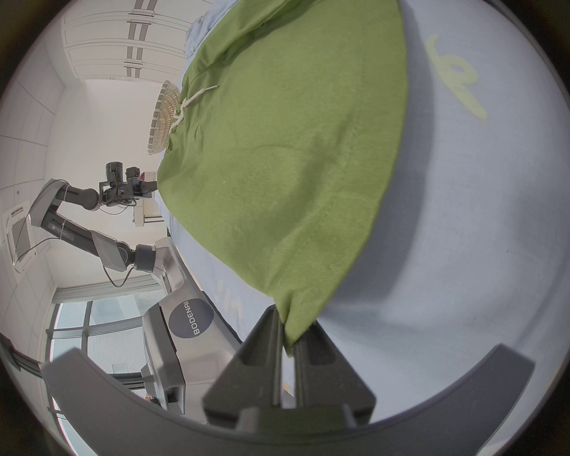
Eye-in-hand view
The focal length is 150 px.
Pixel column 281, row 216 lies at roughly 83 mm from the camera.
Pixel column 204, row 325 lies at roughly 195 mm from the camera.
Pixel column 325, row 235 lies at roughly 68 mm from the camera.
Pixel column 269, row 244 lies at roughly 88 mm from the camera.
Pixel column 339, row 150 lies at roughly 65 mm from the camera.
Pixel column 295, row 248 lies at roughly 77 mm from the camera.
